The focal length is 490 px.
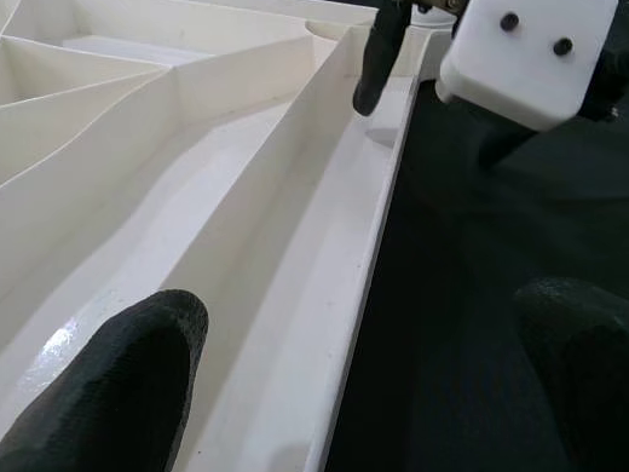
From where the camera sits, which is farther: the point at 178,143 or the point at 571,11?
the point at 178,143

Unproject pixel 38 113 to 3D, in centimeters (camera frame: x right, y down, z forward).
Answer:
(-11.8, -5.2, 21.4)

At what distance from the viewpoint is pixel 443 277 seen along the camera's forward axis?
0.227 m

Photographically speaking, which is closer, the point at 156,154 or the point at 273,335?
the point at 273,335

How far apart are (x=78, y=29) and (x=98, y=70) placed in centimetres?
14.1

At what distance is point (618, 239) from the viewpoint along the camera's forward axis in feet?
0.841

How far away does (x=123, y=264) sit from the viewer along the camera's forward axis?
0.620 feet

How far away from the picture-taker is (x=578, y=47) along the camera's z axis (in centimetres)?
14.8

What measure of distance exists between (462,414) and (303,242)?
0.096m

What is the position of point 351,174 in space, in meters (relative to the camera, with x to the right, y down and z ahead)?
(0.019, -0.032, 0.257)

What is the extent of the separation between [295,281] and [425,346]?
0.192ft

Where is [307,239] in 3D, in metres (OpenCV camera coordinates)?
(-0.003, 0.001, 0.221)

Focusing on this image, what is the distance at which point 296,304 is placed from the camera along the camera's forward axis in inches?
7.60

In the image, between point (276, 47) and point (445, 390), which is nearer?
point (445, 390)

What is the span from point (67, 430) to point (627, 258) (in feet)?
0.872

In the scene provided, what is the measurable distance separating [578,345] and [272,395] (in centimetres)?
10.7

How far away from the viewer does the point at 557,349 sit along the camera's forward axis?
0.083m

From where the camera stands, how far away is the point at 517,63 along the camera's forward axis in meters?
0.147

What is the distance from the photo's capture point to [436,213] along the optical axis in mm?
261

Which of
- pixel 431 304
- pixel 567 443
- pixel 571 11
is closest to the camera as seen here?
pixel 567 443

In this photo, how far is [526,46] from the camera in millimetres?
146

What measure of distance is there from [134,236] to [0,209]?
0.050 meters

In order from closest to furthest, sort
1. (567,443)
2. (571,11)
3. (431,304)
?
(567,443)
(571,11)
(431,304)
